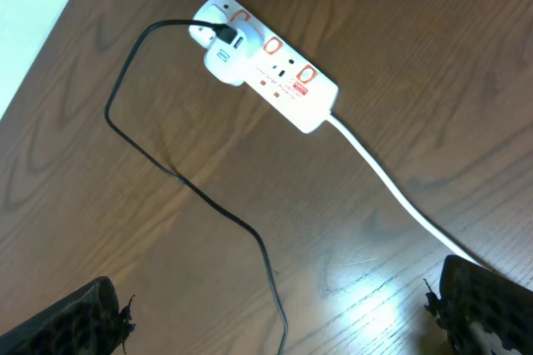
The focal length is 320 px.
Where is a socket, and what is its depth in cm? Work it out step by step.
Position in the image: (285, 79)
Edge pixels: (247, 82), (284, 40)
Span in pixels = √((284 - 247)² + (82 - 40)²) = 56 px
Physical span ≈ 6.5 cm
Depth = focal length × physical span / span in pixels = 320 × 6.5 / 56 = 37.1 cm
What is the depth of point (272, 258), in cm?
42.3
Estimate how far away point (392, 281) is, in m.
0.382
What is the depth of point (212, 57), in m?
0.363
